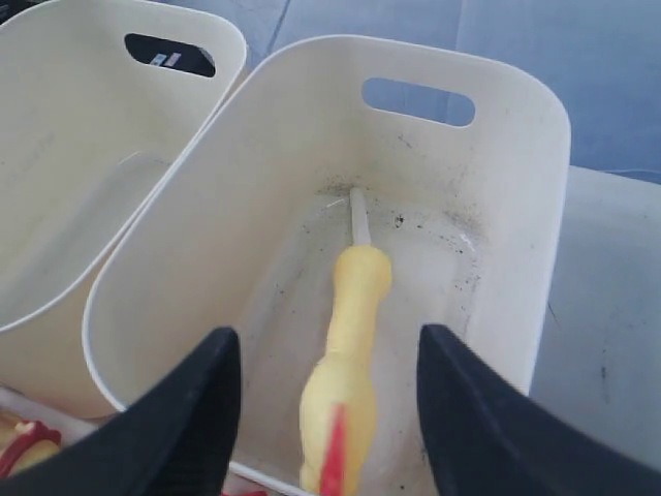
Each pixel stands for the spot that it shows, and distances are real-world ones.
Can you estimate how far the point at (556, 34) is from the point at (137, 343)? ~43.4 centimeters.
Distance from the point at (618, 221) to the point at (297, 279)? ~24.9 centimeters.
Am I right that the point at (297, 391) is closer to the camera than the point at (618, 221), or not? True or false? True.
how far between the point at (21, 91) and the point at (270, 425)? ~28.2 centimeters.
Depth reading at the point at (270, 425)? ~30.8 centimeters.
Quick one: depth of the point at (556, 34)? ~46.1 centimeters.
